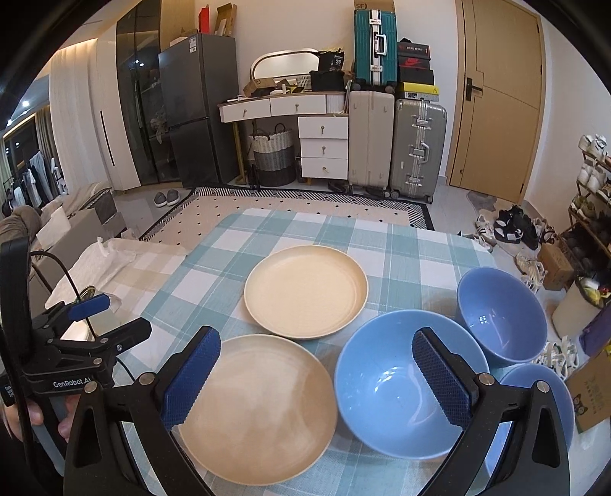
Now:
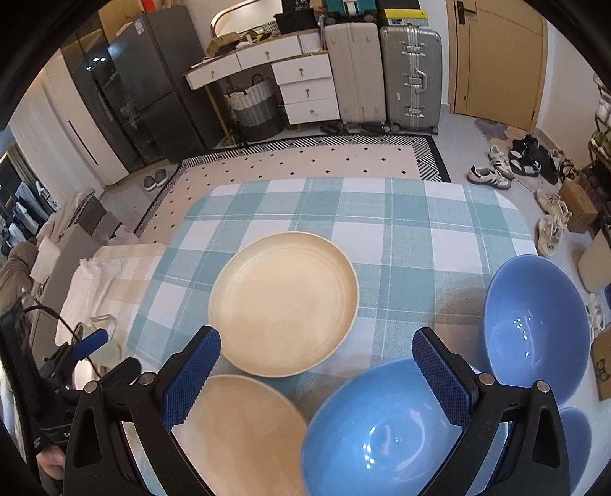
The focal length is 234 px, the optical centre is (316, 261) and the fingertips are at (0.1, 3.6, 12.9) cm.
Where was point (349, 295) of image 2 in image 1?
[359, 292]
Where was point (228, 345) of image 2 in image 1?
[257, 316]
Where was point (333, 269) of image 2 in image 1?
[348, 275]
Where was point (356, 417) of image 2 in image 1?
[363, 371]
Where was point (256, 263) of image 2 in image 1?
[289, 262]
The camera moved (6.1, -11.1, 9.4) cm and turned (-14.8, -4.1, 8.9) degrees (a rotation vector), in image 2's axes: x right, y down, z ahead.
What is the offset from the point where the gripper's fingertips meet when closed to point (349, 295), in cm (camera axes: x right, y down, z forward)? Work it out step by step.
Match in image 1: (359, 292)
Lens distortion: small
Without the rotation = (359, 292) rotated by (14.8, 4.1, -8.9) degrees = (376, 223)
Shift in y = 223 - 295 = -72 px
Pixels from centre = 223 - 261 = -38 px
Depth = (focal length * move down - pixels from centre * move ahead) / shift = (234 * (-11.1) - (-38) * 9.4) / (-72) = (-2597.4 - (-357.2)) / (-72) = -2240.2 / (-72) = 31.1 cm
Right of the camera = (x - centre x) * depth / focal length = (349 - 316) * 31.1 / 234 = 4.4 cm
Down from the camera = (y - centre y) * depth / focal length = (295 - 261) * 31.1 / 234 = 4.5 cm
Offset = (right, down, depth) - fingertips = (4.4, 4.5, 31.1) - (0.1, 3.6, 12.9) = (4.3, 0.9, 18.2) cm
Between the fingers? no
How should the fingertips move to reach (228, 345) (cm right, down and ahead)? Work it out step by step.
Match in image 1: (257, 316)
Lens distortion: too large to triangulate
Estimated depth ≈ 29.4 cm
Right of the camera ≈ -12.2 cm
Down from the camera ≈ 11.8 cm
Offset = (right, down, depth) - fingertips = (-12.2, 11.8, 29.4) - (0.1, 3.6, 12.9) = (-12.3, 8.2, 16.5) cm
Between the fingers? no
